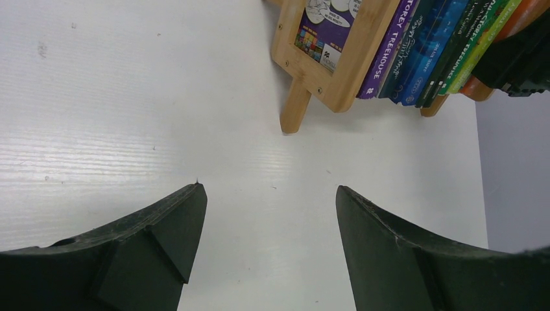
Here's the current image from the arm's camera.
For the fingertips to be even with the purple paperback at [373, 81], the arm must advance 15.8 cm.
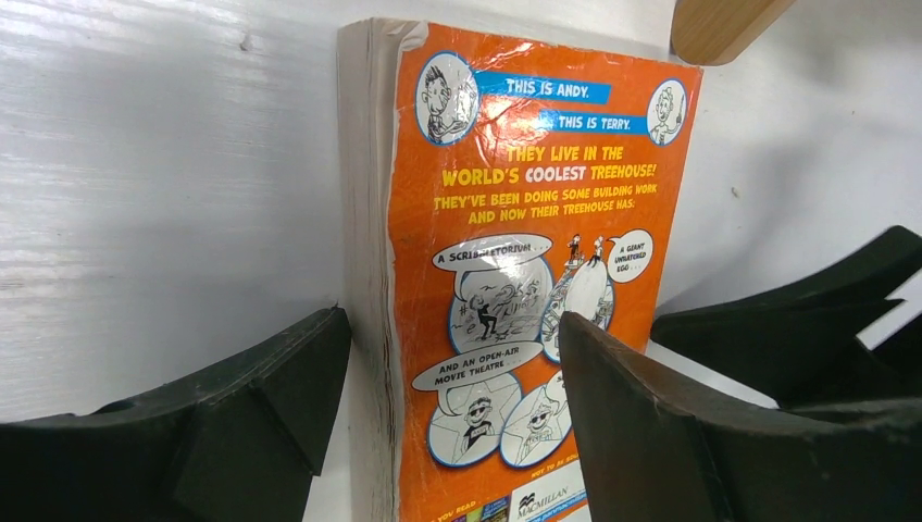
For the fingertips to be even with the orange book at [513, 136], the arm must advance 3.2 cm.
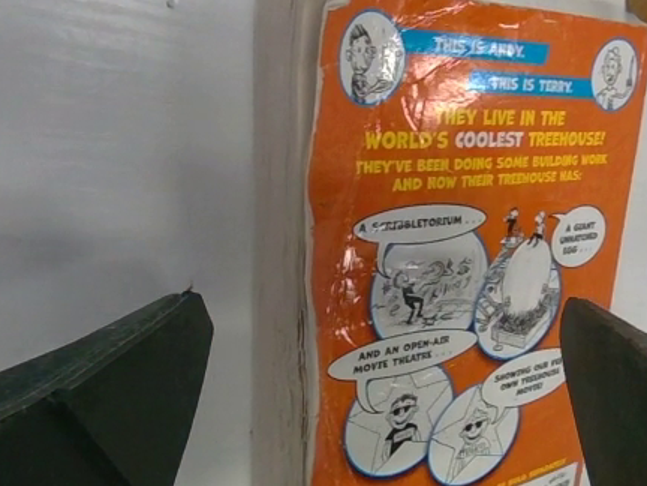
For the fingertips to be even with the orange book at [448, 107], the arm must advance 5.5 cm.
